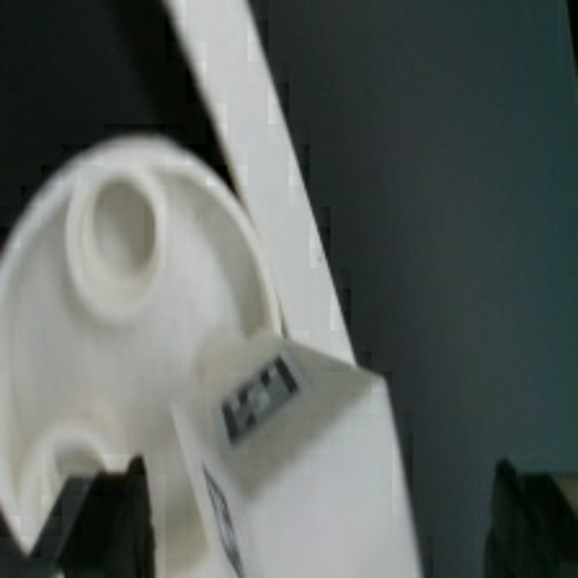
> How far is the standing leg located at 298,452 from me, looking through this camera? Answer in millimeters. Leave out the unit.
95
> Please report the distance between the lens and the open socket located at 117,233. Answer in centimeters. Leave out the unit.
15.6
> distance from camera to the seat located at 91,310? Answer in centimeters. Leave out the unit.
15.5
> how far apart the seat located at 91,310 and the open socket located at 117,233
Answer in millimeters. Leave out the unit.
19
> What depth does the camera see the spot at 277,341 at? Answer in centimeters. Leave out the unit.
14.3
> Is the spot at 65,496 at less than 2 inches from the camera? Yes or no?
No.
